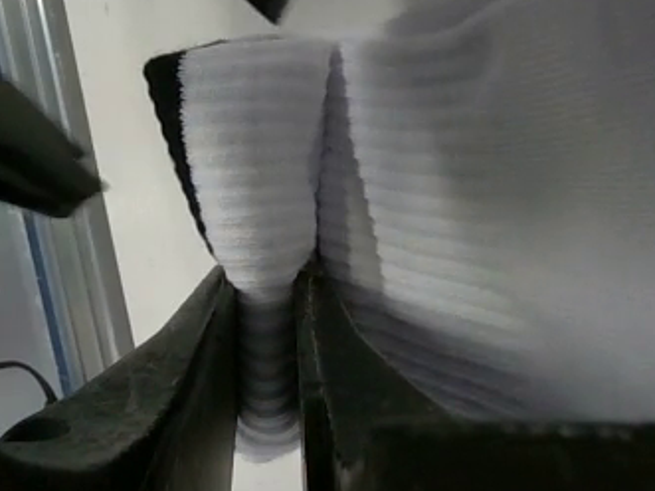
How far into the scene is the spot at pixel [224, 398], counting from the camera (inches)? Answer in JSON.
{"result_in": 4.6}

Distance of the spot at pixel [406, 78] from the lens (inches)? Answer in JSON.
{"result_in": 4.8}

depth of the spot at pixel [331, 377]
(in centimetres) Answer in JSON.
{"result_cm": 9.4}

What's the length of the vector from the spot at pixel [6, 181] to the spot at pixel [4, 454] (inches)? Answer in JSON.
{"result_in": 1.7}

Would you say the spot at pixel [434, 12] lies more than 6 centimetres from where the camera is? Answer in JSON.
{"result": true}

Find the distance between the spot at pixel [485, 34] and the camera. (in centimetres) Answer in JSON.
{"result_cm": 11.3}

